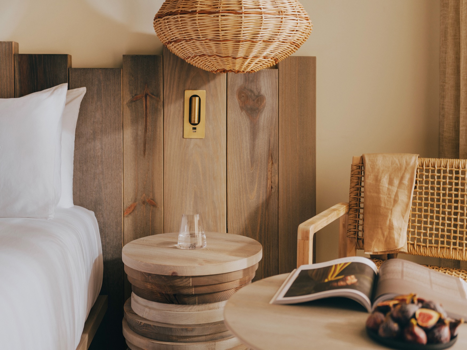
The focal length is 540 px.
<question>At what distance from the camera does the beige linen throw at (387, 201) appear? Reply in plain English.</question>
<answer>Depth: 1.82 m.</answer>
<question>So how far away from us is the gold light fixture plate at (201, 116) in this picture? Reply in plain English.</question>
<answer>About 2.03 m.</answer>
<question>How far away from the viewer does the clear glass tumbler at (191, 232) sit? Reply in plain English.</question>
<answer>Somewhere near 1.71 m.</answer>
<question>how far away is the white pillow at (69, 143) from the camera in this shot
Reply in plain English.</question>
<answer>Somewhere near 1.95 m.</answer>
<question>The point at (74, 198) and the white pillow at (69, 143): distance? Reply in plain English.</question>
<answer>roughly 0.21 m</answer>
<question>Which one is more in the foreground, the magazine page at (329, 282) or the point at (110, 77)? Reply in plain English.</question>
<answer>The magazine page at (329, 282) is closer to the camera.</answer>
